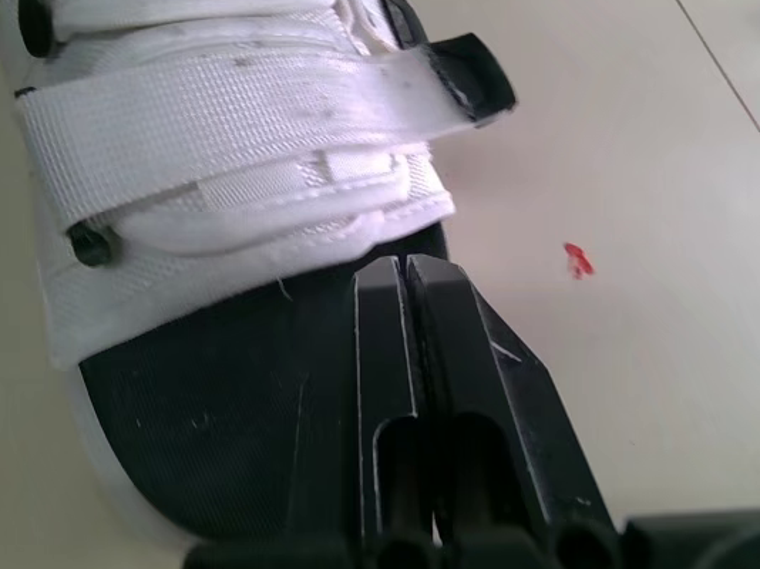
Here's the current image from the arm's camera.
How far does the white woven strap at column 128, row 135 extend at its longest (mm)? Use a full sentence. The length of the white woven strap at column 128, row 135 is about 90 mm.
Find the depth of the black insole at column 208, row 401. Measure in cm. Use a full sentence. From the viewpoint of this photo, the black insole at column 208, row 401 is 10.2 cm away.
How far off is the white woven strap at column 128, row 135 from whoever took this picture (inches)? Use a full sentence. The distance from the camera to the white woven strap at column 128, row 135 is 3.9 in.
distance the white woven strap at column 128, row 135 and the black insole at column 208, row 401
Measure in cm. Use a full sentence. Going straight from the white woven strap at column 128, row 135 to the black insole at column 208, row 401 covers 5.0 cm.
